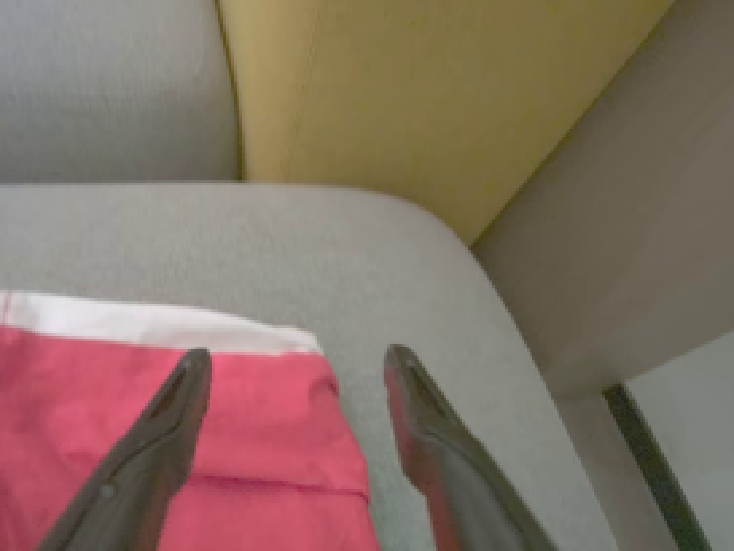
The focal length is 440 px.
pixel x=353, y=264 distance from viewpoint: 294 mm
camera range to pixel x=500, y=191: 484 mm
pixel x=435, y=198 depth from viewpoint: 458 mm
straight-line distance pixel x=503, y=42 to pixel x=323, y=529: 337 mm
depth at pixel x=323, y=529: 156 mm
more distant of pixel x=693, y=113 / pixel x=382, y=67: pixel x=693, y=113
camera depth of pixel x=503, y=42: 342 mm
